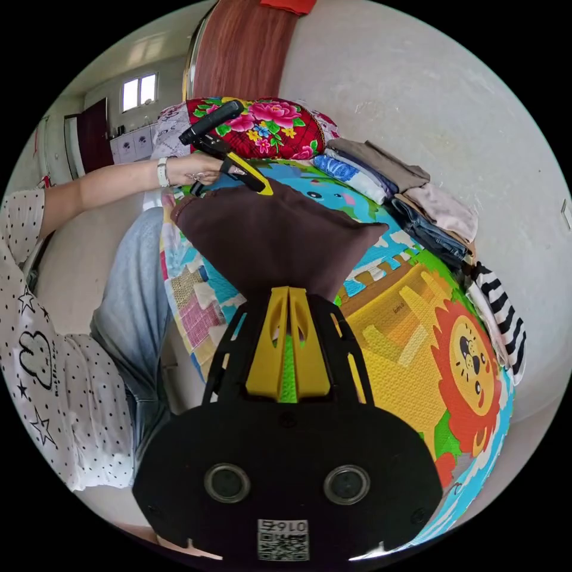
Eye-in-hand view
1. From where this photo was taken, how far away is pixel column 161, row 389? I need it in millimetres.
about 349 millimetres
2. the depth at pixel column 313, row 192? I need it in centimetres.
about 44.5 centimetres
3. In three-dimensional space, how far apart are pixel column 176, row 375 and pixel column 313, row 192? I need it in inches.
about 33.6 inches
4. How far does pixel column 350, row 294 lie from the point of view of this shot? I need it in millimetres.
about 241 millimetres
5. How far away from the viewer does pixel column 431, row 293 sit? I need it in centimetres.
about 28.8 centimetres
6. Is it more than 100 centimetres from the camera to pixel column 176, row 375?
nope
